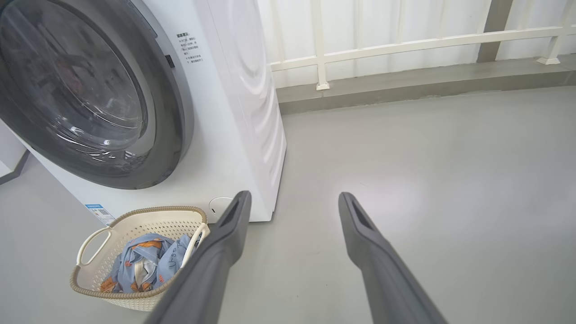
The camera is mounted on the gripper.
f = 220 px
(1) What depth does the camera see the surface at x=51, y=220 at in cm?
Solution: Roughly 85.6cm.
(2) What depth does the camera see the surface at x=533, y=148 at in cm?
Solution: Roughly 67.0cm.
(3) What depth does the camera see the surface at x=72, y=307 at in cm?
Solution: Roughly 53.2cm.
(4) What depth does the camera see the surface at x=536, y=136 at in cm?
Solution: Roughly 71.3cm.
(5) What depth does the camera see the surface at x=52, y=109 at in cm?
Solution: Roughly 47.5cm.
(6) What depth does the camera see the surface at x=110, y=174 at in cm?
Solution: Roughly 51.5cm.
